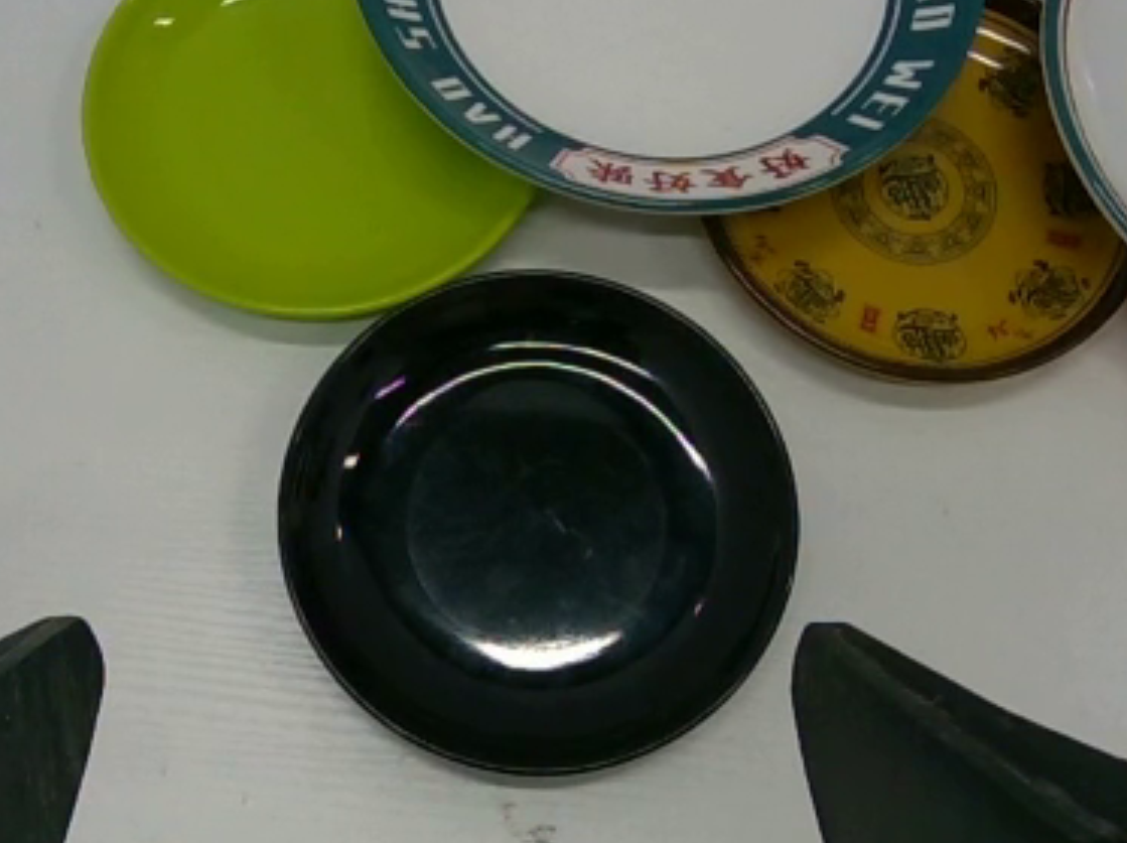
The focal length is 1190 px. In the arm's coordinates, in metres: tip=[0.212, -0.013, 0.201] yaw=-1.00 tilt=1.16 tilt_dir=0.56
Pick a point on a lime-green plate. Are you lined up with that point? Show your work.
Lime-green plate: at (276, 128)
Where the gripper would land, going straight down: (457, 752)
Gap right in the picture ≈ -0.063 m
Gap up in the picture ≈ 0.201 m
Picture right, in the arm's axes = (cos(yaw), sin(yaw)) = (cos(-1.00), sin(-1.00)) = (0.540, -0.841)
Picture up, in the arm's axes = (-sin(yaw), cos(yaw)) = (0.841, 0.540)
Move = gap right * picture right + gap up * picture up = -0.063 * (0.540, -0.841) + 0.201 * (0.841, 0.540) = (0.135, 0.162) m
New position = tip + move = (0.212, -0.013) + (0.135, 0.162) = (0.347, 0.149) m
Length of the move = sqrt(0.135^2 + 0.162^2) = 0.211 m
Lined up (within 0.02 m)? 0.211 >= 0.02, so no
